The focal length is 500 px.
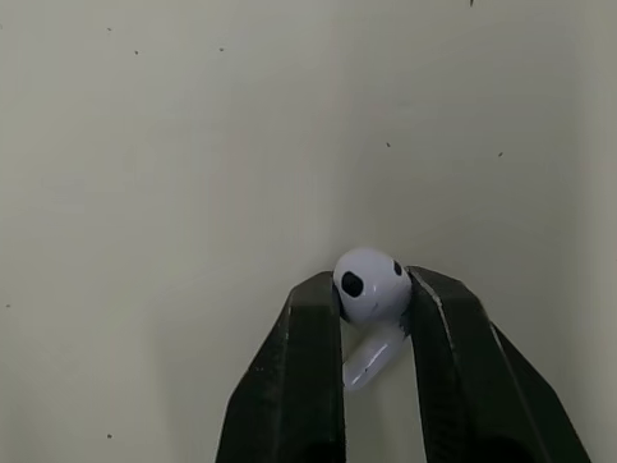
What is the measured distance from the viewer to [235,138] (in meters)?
0.100

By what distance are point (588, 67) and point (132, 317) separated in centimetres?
10.4

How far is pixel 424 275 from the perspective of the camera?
0.088 m

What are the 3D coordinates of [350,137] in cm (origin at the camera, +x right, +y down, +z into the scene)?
(0.8, -1.8, 9.8)

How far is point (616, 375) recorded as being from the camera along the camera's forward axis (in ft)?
0.331

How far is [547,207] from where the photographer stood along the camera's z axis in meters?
0.099

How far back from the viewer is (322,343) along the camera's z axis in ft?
0.233

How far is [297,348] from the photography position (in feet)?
0.233

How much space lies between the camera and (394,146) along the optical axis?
0.099 m

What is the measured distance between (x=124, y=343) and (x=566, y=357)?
91mm

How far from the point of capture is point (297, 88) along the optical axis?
0.098m

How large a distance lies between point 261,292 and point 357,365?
2.4 centimetres

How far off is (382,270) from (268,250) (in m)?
0.024

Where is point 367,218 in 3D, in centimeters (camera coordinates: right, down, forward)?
(1.2, -0.3, 10.0)

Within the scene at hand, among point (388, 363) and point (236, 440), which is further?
point (388, 363)

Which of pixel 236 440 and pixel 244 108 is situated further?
pixel 244 108

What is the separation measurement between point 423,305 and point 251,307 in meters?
0.037

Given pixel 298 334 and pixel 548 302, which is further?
pixel 548 302

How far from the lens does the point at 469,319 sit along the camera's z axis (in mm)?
73

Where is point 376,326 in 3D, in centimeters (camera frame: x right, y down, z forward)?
(1.3, 1.8, 9.4)
